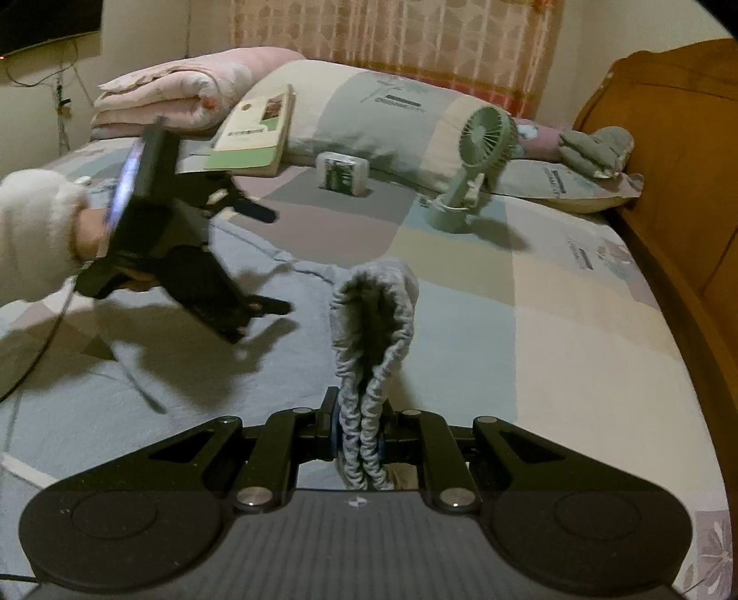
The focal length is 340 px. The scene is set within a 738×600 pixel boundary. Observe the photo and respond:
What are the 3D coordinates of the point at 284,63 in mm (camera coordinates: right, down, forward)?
(-254, -871, 921)

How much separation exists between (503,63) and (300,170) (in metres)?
1.887

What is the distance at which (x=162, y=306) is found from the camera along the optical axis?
0.322 metres

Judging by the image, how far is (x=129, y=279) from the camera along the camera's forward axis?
0.243 metres

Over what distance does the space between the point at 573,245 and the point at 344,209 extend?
0.418 metres

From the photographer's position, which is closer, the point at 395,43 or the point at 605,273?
the point at 605,273

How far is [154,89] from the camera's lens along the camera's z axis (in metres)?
0.781

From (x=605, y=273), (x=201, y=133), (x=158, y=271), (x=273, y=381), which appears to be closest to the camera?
(x=158, y=271)

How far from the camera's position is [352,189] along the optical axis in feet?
1.815

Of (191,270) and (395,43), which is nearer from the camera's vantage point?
(191,270)

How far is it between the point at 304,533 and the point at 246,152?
2.377 ft

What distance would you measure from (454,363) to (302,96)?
66.4 cm

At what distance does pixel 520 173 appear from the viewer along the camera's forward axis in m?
0.683

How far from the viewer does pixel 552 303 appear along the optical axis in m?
0.389

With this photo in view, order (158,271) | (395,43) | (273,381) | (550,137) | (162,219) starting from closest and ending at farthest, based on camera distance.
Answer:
1. (162,219)
2. (158,271)
3. (273,381)
4. (550,137)
5. (395,43)

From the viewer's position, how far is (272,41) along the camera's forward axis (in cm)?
182.9

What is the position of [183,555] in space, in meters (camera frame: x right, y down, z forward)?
(-0.027, 0.037, 0.039)

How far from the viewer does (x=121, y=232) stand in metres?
0.174

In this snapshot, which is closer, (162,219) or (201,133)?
(162,219)

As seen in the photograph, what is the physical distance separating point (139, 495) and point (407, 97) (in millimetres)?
750

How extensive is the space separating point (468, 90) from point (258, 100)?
68.05 inches

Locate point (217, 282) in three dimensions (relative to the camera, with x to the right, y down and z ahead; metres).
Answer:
(-0.107, -0.027, 0.245)

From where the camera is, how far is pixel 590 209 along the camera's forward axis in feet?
2.145
